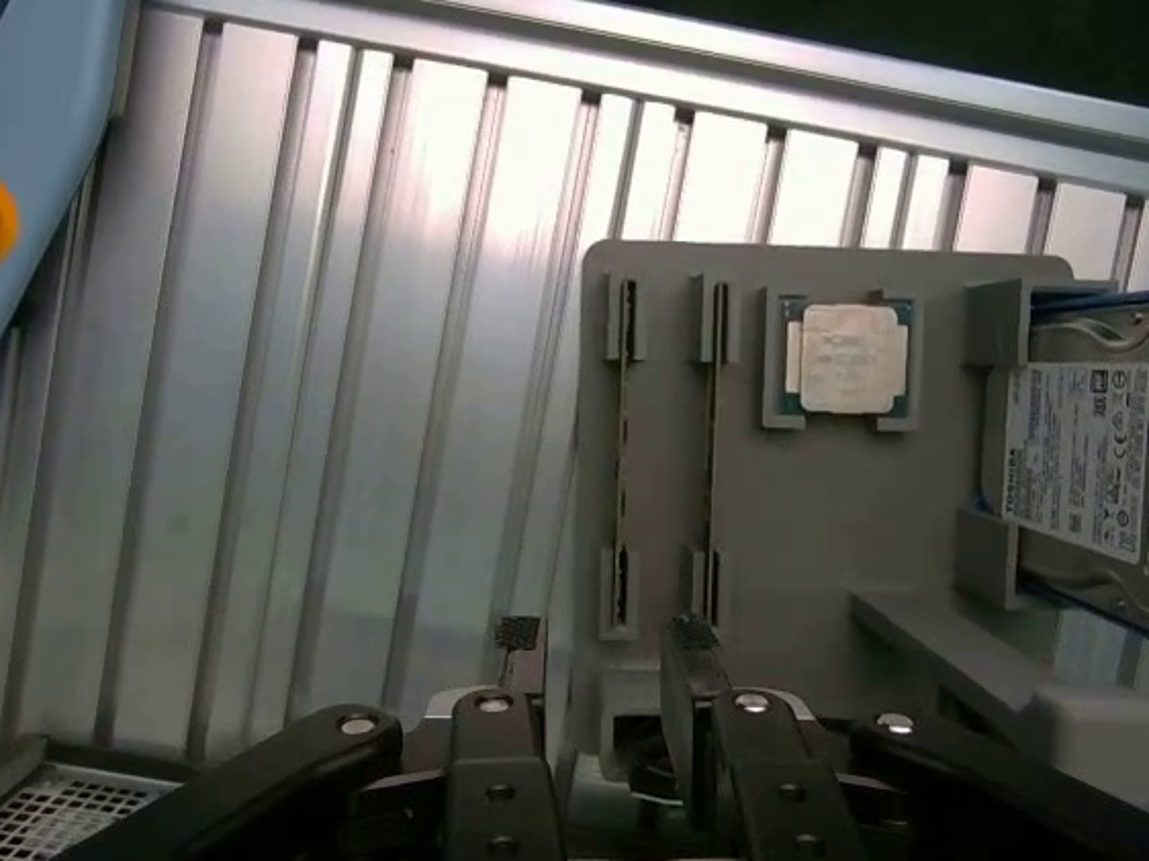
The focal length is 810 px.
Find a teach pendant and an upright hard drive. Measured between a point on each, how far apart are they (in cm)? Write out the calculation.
Teach pendant: at (5, 142), depth ~ 29.2 cm
Upright hard drive: at (1094, 450), depth ~ 26.3 cm
Difference across the image ~ 39.6 cm
Depth difference = 29.2 - 26.3 = 2.9 cm
Distance = sqrt(difference across the image**2 + depth difference**2) = sqrt(39.6**2 + 2.9**2) = 39.7 cm
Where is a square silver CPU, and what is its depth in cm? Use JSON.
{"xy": [843, 354], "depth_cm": 32.2}
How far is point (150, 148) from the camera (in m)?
0.33
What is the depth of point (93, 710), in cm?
33.7
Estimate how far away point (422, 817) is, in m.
0.10
